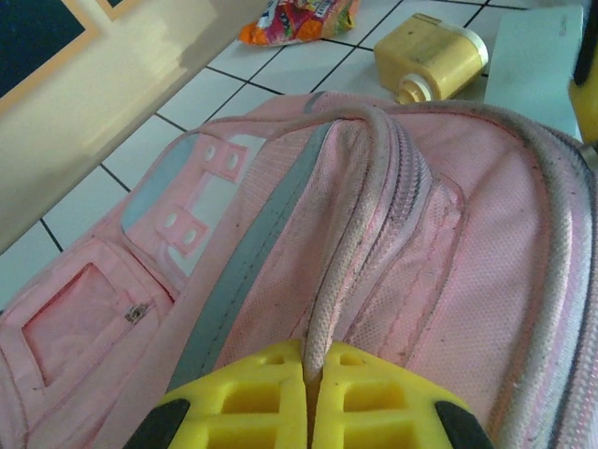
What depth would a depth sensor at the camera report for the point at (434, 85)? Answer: Maybe 31.1 centimeters.
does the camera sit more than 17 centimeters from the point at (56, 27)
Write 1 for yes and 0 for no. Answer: 1
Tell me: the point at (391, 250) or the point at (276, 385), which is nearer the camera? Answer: The nearer one is the point at (276, 385).
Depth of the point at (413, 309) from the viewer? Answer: 9.1 centimeters or so.
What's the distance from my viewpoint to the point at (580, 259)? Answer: Maybe 8.2 centimeters.
